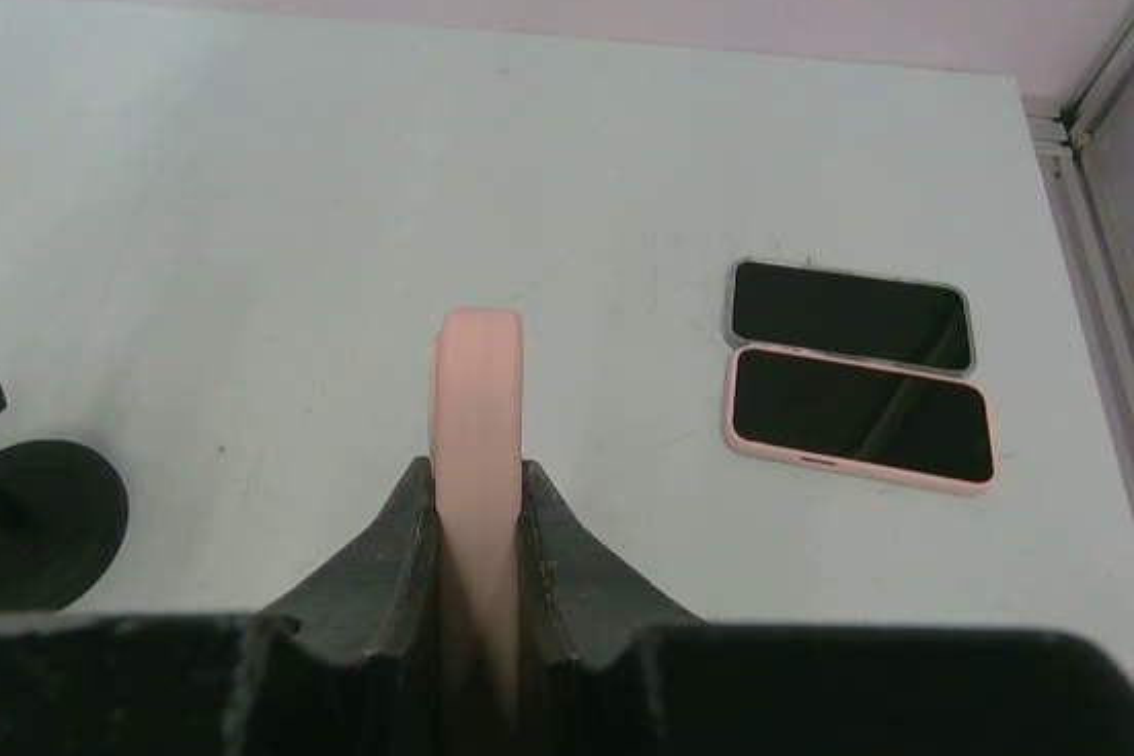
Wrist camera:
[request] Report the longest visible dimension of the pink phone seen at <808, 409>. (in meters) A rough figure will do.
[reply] 0.15 m
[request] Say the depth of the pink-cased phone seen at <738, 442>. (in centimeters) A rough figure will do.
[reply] 47 cm
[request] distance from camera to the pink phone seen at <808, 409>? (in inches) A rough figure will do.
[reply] 19 in
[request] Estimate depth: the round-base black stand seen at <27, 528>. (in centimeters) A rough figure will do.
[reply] 45 cm
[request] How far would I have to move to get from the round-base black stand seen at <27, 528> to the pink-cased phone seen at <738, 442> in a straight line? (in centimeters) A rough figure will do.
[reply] 41 cm
